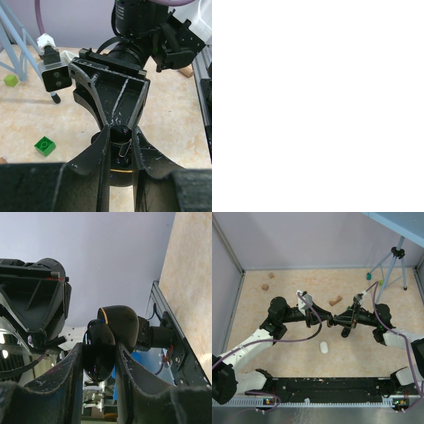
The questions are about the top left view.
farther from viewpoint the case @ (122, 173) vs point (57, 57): point (57, 57)
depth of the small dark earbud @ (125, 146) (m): 0.188
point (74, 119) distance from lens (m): 0.511
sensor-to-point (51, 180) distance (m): 0.033
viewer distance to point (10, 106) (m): 0.559
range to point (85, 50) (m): 0.241
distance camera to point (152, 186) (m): 0.046
